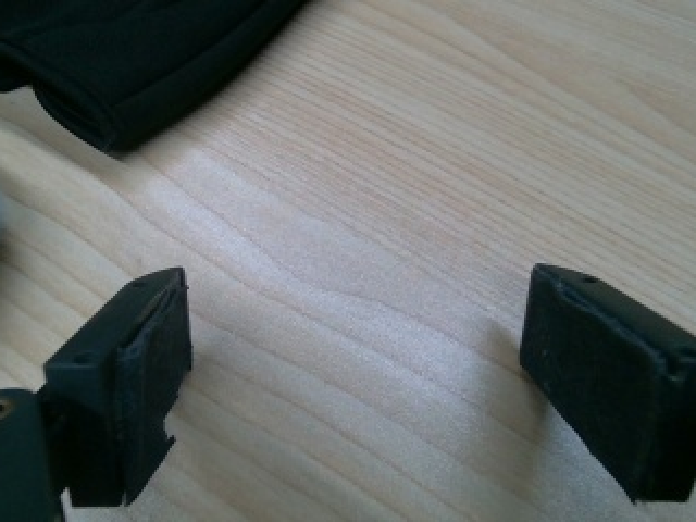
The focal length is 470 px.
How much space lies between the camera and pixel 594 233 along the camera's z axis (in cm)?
12.7

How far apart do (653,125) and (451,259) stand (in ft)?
0.271

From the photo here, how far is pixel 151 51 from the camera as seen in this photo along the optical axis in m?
0.127

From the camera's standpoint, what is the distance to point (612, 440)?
70mm

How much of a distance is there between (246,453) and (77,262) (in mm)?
64

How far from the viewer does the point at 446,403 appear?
4.04 inches

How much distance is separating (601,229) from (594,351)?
0.066 meters

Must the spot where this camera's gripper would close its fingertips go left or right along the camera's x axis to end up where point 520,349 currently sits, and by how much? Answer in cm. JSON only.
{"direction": "right", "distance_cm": 3.7}

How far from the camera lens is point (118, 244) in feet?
0.382

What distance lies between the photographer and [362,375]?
104mm

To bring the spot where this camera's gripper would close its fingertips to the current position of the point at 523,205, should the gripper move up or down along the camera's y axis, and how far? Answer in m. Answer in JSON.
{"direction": "up", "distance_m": 0.021}

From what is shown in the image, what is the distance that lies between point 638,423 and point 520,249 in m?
0.064

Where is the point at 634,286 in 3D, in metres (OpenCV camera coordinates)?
(0.070, 0.006, 0.121)

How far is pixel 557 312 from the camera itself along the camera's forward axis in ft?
0.268

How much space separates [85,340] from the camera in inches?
2.39

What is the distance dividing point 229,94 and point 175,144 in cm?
2.5

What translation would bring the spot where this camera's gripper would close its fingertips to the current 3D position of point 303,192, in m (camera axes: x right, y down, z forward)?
(-0.013, -0.025, 0.015)

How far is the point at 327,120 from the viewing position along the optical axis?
14.1 cm

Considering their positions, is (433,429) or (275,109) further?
(275,109)

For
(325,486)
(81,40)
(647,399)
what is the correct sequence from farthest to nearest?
(81,40) → (325,486) → (647,399)

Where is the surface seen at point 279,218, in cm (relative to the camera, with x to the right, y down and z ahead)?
(-1.8, -1.1, 12.3)

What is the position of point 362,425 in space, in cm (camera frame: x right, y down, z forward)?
(0.3, 3.4, 9.9)

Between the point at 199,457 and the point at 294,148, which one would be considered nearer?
the point at 199,457

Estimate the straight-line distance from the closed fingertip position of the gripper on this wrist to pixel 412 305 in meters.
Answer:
0.015

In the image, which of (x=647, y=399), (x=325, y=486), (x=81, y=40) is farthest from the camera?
(x=81, y=40)

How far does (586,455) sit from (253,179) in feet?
0.333
